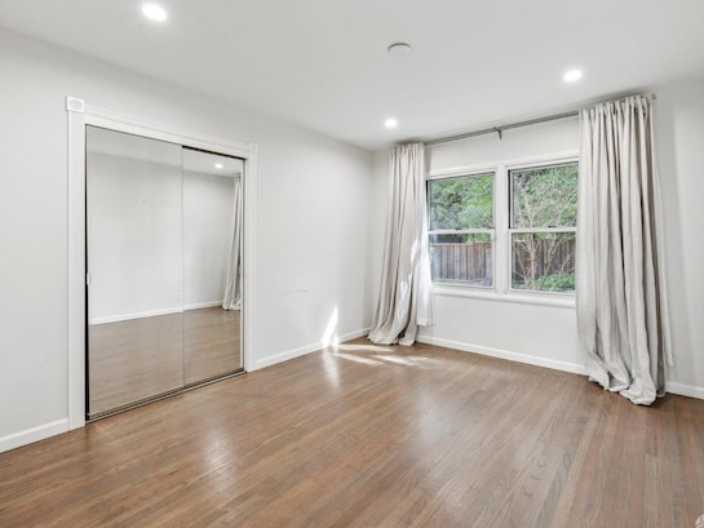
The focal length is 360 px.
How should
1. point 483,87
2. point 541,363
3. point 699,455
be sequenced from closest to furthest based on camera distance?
point 699,455 < point 483,87 < point 541,363

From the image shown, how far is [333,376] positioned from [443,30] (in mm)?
3031

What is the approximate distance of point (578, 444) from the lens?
7.59 ft

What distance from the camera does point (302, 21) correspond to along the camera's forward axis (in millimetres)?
2228

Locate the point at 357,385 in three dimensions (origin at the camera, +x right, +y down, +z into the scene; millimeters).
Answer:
(56, 1130, 3400)

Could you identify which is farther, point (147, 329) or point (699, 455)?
point (147, 329)

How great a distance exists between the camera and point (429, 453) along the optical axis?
226 centimetres

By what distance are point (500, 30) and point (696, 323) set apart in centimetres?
285

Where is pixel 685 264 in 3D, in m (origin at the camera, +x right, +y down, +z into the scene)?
(2.83, 0.00, 2.96)

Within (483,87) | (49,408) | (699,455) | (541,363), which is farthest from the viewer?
(541,363)

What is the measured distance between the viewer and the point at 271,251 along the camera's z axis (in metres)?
3.98

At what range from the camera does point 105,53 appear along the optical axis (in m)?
2.67

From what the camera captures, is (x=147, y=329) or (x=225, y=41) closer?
(x=225, y=41)

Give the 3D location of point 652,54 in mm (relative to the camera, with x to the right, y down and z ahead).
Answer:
(2141, -1486, 2478)

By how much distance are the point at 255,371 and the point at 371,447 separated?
182 cm

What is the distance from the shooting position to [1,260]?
2.39m

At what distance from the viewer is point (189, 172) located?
345cm

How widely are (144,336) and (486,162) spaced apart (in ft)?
12.9

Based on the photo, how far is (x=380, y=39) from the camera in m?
2.39

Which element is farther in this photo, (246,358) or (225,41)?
(246,358)

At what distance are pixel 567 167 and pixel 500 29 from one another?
79.2 inches

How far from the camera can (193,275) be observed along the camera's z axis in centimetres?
351

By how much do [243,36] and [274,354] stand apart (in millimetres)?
2957
